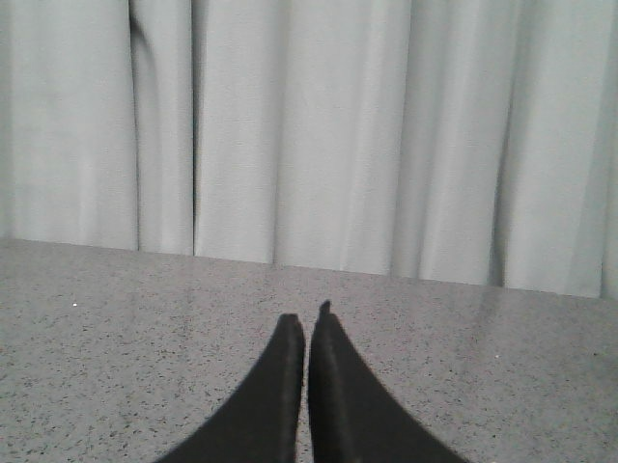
Depth of pixel [301, 424] from the viewer, in cm?
approximately 9.2 cm
Which is nearer to us in this shot, pixel [524, 441] or pixel [522, 245]?
pixel [524, 441]
Can you tell if pixel [135, 331] is closer to the camera than pixel [261, 204]?
yes
depth of pixel [467, 348]
Measure in cm.
approximately 46.1 cm
how far away is pixel [495, 317] from the camera in this shot
Measure in cm.
approximately 54.1 cm
